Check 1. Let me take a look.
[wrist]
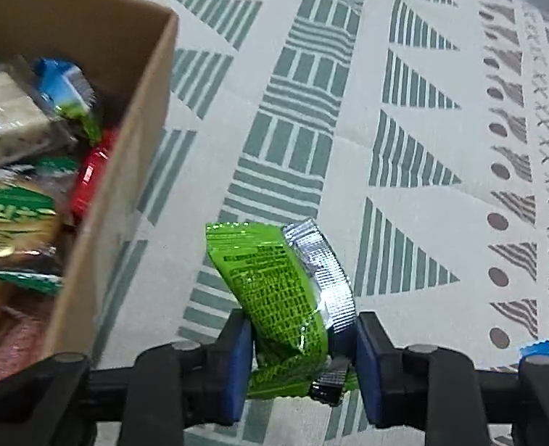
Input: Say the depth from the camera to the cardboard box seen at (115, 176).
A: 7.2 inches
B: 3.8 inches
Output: A
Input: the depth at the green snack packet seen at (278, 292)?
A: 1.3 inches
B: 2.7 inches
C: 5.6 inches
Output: C
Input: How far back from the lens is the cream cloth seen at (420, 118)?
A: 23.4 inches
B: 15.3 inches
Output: B
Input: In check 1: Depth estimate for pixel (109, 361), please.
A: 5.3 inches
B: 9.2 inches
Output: B
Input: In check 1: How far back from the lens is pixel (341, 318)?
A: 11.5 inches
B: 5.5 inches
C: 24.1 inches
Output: B
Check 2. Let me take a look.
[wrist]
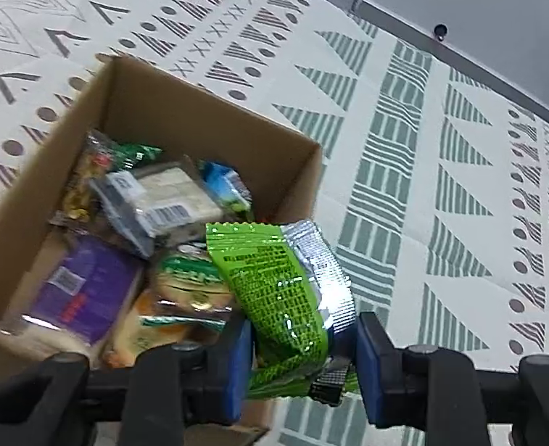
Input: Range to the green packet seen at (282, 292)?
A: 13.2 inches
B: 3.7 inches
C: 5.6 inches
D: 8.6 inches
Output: C
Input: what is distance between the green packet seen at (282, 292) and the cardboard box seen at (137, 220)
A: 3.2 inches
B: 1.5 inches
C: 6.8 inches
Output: C
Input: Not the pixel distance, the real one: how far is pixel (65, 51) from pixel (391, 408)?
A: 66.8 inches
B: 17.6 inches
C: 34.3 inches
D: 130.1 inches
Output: B
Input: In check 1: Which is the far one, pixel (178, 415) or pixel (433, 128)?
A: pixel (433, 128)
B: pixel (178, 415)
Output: A
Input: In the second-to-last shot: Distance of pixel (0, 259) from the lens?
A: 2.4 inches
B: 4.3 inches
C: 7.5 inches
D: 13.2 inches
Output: C
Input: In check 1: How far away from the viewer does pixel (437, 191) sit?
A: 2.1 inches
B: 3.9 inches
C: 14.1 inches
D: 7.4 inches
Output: C
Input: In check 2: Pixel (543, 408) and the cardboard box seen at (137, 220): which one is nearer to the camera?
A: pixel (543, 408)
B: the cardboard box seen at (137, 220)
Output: A
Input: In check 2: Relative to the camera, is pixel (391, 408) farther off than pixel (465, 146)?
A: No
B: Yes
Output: A
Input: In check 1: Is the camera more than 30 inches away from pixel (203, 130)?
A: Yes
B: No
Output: B
